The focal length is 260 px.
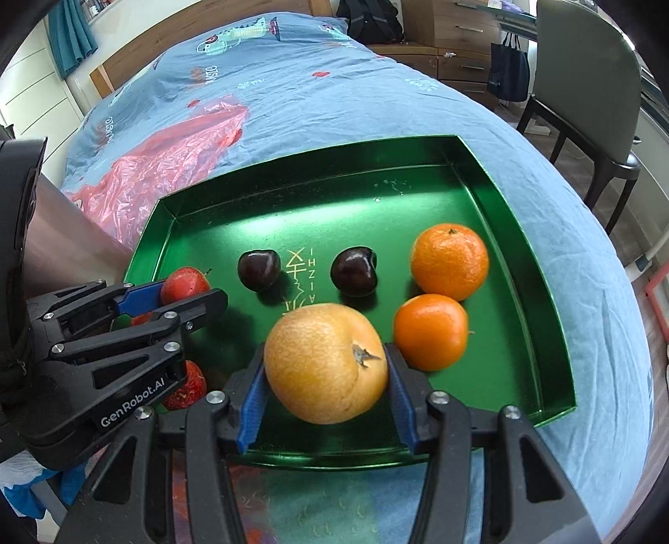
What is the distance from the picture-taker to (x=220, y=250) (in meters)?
0.201

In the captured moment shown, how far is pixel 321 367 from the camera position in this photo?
8.6 cm

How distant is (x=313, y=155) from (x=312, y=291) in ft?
0.384

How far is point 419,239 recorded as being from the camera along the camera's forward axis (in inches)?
5.37

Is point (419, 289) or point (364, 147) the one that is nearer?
point (419, 289)

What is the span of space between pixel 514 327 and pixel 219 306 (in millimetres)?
181

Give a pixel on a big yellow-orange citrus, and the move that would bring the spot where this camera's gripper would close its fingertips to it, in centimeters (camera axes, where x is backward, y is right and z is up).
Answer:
(326, 364), offset (4.3, -0.1, 0.7)

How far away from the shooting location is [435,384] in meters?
0.121

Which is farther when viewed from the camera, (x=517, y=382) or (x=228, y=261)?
(x=228, y=261)

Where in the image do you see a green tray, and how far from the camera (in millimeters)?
(519, 236), 124 millimeters

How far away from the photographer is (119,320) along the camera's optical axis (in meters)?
0.148

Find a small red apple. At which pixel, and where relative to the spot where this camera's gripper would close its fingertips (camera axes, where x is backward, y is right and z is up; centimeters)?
(184, 285), offset (-0.9, -8.7, 3.4)

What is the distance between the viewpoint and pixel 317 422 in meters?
0.090

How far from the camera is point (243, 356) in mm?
151

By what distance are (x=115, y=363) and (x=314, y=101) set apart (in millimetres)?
405

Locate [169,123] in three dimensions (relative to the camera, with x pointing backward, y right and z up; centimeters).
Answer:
(-46.9, -40.1, 39.8)

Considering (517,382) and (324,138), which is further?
(324,138)

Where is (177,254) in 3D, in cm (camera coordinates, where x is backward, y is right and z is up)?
(-21.3, -14.3, 2.5)

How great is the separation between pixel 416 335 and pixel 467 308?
0.049 metres

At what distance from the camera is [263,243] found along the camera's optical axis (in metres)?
0.194

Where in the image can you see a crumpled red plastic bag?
[167,163]
